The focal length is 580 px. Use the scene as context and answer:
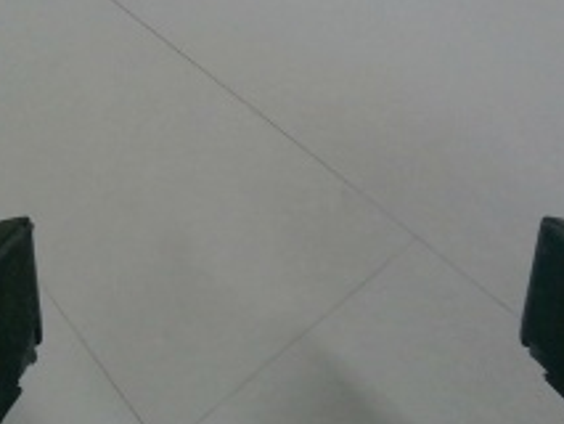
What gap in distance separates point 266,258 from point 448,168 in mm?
67

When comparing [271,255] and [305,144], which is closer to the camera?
[271,255]

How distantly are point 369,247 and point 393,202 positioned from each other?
0.061 ft

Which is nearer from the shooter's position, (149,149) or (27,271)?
(27,271)

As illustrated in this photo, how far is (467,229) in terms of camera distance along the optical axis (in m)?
0.177

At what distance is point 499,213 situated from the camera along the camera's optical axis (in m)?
0.180

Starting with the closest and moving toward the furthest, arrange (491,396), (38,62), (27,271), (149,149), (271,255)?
(27,271) → (491,396) → (271,255) → (149,149) → (38,62)

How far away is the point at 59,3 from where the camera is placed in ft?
0.792

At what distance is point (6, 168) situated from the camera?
18.9 centimetres

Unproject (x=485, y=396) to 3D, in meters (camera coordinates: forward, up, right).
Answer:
(0.148, -0.046, 0.050)

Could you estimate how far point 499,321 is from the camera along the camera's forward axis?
160 mm

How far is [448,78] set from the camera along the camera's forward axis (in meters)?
0.214

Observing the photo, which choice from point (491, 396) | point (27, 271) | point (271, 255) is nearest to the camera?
point (27, 271)

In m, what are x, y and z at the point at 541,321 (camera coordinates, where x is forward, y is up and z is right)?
(0.095, -0.017, 0.041)

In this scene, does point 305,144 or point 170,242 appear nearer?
point 170,242

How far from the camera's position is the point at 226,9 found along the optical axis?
238 mm

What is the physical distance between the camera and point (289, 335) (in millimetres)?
157

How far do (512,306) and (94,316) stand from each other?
115 millimetres

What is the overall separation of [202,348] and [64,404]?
0.038 meters

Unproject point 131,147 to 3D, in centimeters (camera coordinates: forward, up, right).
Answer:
(19.4, 2.2, -5.2)

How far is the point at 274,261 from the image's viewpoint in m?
0.170

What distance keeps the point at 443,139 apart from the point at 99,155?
11.6 cm
